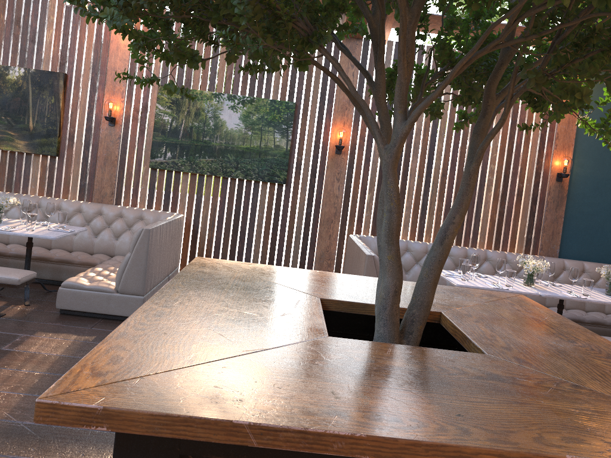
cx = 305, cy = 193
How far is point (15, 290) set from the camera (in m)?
5.25

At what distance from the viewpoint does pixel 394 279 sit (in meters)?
1.86

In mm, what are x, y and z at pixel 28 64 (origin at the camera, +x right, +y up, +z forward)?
(-3301, 1541, 6287)

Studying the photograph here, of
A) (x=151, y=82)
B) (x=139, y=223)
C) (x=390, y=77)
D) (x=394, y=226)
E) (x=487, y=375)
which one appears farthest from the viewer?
(x=139, y=223)

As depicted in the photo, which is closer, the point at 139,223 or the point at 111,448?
the point at 111,448

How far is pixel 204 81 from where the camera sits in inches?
250

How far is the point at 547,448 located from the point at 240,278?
1522mm

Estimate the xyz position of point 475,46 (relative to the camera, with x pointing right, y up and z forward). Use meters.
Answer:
(0.50, 0.43, 1.55)

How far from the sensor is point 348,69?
6.38 metres

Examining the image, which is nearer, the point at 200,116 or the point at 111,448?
the point at 111,448

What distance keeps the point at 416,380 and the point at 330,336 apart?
4.16 feet

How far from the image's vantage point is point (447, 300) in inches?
97.5

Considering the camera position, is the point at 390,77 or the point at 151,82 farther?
the point at 390,77

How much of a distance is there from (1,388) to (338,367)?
2690 millimetres

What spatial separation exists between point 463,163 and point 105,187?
437 cm

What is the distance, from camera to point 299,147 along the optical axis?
21.0 ft

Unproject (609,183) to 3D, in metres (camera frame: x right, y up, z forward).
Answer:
(3.79, 0.13, 6.58)

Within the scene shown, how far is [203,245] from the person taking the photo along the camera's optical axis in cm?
643

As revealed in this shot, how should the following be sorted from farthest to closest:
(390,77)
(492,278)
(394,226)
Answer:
(492,278)
(390,77)
(394,226)

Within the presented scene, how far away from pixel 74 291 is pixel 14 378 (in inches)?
54.3

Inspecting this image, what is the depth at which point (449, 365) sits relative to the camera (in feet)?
5.09

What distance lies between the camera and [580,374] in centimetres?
162

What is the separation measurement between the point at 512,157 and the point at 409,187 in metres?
1.32
